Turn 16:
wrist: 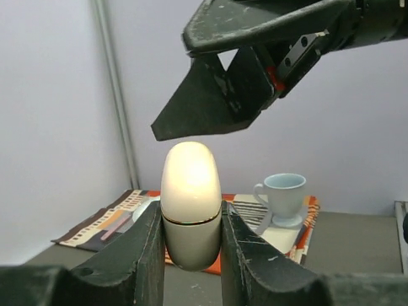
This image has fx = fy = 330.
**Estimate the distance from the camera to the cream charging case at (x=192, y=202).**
about 11.7 centimetres

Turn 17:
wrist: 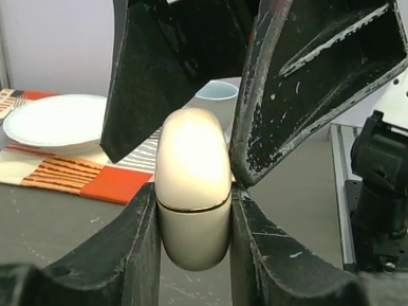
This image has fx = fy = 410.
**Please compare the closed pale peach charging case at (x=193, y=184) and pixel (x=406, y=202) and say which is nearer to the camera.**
the closed pale peach charging case at (x=193, y=184)

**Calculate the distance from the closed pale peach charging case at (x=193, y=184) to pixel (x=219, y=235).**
about 1.9 centimetres

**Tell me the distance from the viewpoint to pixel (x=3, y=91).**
about 88.4 centimetres

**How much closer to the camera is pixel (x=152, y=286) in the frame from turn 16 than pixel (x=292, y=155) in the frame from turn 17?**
61.9 centimetres

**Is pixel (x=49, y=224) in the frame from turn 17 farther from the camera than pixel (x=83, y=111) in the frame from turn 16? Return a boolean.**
false

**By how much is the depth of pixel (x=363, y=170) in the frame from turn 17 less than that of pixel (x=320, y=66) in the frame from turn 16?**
25.6 centimetres

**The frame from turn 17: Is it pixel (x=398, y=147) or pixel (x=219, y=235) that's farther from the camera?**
pixel (x=398, y=147)

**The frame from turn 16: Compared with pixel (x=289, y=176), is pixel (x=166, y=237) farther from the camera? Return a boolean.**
false

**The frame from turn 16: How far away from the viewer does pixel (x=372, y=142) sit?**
about 74.2 centimetres

